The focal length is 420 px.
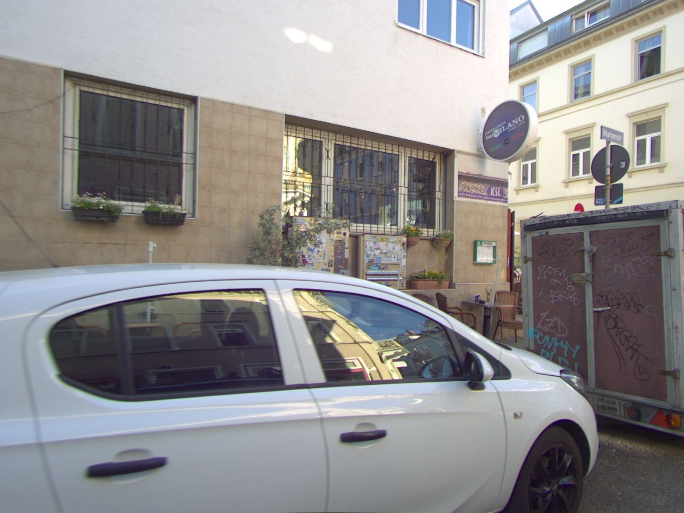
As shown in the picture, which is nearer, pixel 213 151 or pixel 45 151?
pixel 45 151

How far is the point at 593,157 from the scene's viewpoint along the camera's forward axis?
6.99 meters

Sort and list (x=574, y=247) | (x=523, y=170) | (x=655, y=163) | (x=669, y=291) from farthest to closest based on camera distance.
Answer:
(x=523, y=170) → (x=655, y=163) → (x=574, y=247) → (x=669, y=291)

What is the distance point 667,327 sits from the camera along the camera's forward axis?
330cm

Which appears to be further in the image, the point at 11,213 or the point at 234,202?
the point at 234,202

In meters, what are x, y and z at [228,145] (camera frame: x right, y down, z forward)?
(-1.51, -1.40, 5.54)

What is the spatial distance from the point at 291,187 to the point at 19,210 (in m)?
9.23

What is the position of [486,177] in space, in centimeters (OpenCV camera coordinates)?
(271, -143, 798)

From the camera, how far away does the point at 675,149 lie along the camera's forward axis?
17.6 m

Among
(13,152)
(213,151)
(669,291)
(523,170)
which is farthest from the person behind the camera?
(523,170)

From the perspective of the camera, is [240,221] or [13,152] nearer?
[13,152]

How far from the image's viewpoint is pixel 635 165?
18.7 metres

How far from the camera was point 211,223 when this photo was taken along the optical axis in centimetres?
537

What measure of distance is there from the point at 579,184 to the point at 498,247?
51.7ft

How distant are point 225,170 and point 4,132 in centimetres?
229

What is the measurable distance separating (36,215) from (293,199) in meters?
9.13

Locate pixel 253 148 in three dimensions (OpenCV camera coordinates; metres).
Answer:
(-1.19, -1.39, 5.65)

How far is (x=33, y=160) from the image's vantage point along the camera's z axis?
4.41m

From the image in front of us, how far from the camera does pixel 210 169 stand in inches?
211

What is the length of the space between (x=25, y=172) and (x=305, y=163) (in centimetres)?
688

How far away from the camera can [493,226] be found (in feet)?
26.6

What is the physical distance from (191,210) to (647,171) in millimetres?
20208

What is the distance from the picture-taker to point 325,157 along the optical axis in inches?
260
